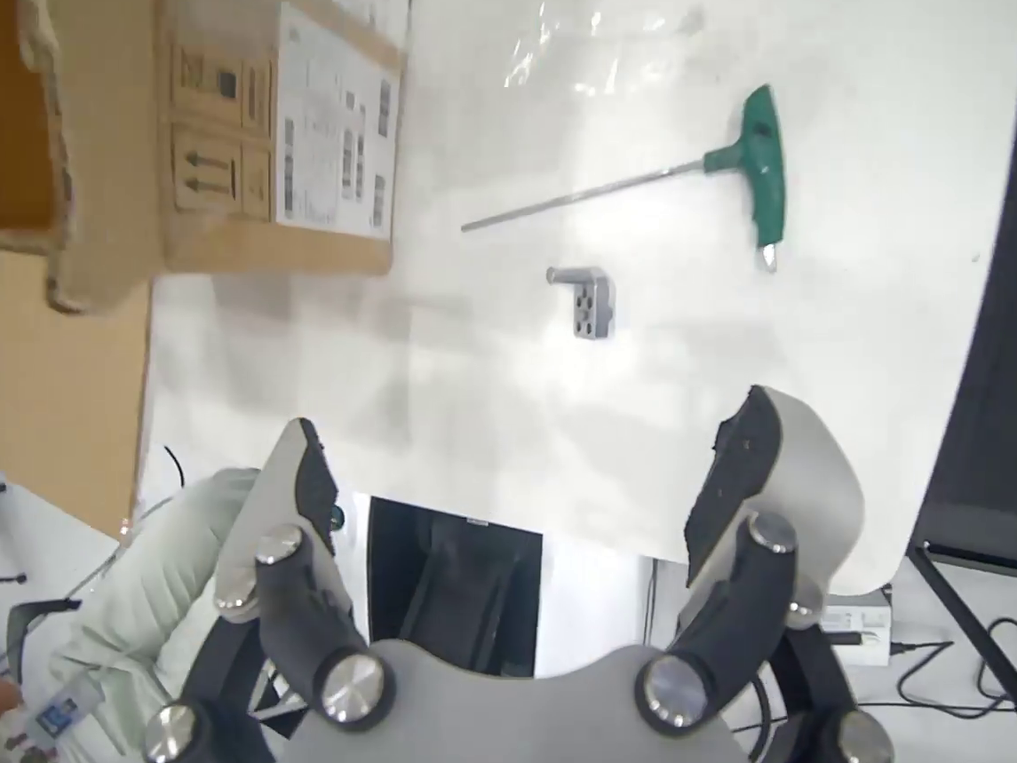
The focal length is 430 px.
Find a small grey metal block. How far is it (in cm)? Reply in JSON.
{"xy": [592, 301], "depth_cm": 25.3}
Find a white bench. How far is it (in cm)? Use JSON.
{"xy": [498, 348], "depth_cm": 29.7}
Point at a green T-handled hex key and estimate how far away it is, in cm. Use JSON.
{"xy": [763, 166], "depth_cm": 20.5}
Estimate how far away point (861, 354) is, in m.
0.22
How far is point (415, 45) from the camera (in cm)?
26.0
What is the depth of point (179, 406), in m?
0.43
